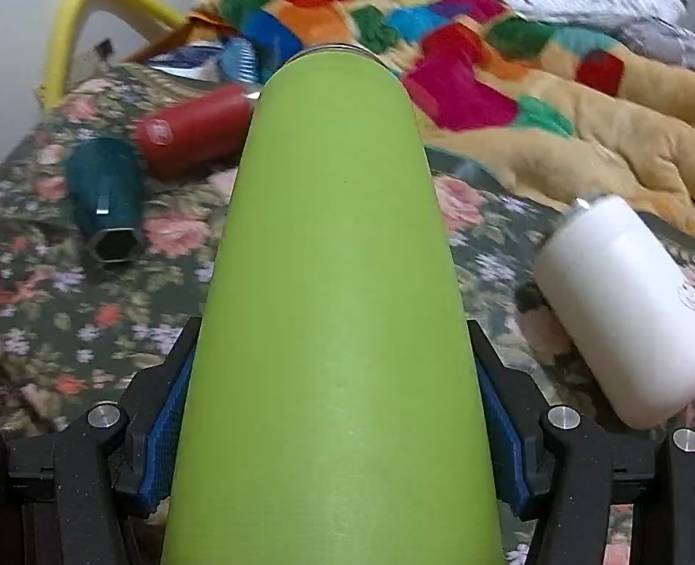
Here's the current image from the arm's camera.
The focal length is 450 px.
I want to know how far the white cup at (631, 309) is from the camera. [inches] approximately 8.6 inches
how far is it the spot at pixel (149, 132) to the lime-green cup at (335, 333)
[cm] approximately 34.4 centimeters
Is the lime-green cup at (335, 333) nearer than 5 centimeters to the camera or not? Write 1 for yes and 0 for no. 0
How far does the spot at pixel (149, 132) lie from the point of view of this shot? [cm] approximately 34.5 centimeters
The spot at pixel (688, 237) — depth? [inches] approximately 16.6 inches
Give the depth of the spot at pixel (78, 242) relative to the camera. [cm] approximately 35.4 centimeters
